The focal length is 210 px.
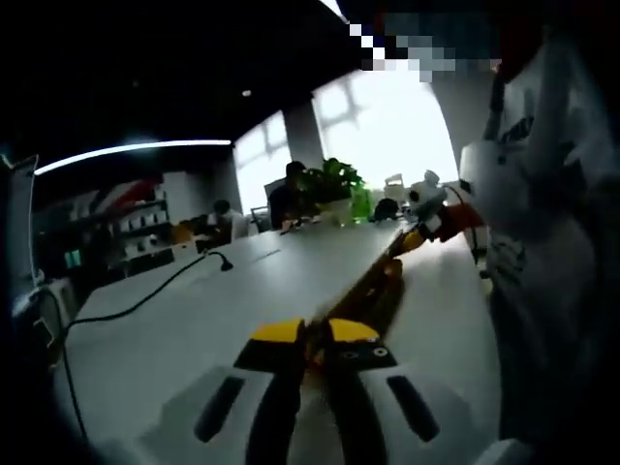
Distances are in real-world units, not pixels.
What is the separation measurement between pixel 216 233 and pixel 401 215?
2668 millimetres

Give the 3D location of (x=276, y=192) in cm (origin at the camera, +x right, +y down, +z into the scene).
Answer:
(-38.4, -37.4, 193.1)

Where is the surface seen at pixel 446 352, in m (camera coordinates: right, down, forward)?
(0.109, 0.102, 0.121)

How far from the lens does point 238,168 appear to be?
428.9 centimetres

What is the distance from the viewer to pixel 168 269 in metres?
0.698

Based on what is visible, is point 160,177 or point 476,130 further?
point 160,177

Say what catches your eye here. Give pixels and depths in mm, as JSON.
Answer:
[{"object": "case", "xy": [384, 281], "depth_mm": 258}, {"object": "table", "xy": [194, 311], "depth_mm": 290}, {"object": "plant", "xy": [334, 184], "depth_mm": 1056}]

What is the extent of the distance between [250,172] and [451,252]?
4.299 m

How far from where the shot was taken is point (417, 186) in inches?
14.26

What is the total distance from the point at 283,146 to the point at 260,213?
5.729ft

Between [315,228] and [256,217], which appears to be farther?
[256,217]

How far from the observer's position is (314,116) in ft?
9.332

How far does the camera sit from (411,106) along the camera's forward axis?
77.77 inches

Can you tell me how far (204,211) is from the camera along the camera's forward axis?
4.916 meters

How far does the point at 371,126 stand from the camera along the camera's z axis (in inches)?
93.89

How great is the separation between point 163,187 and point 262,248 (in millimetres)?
5087

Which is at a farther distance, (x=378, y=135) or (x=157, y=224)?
(x=157, y=224)

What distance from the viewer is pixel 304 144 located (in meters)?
3.079
